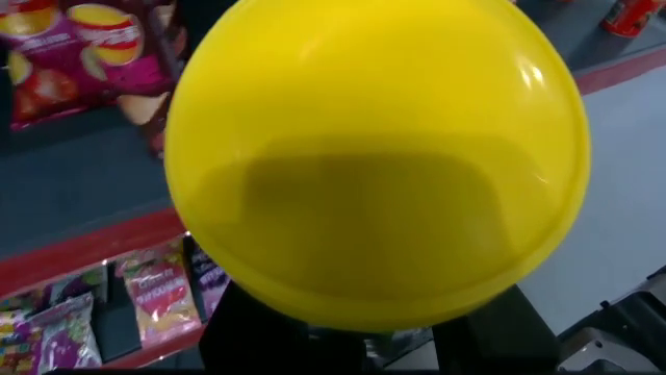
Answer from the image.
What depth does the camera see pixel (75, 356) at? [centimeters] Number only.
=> 62.8
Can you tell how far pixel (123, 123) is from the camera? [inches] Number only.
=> 17.3
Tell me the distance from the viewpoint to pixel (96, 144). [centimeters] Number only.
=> 41.7
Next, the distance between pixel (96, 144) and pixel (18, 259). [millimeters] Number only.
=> 153
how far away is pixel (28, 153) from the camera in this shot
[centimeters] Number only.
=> 40.6
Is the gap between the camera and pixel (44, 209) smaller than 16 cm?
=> no
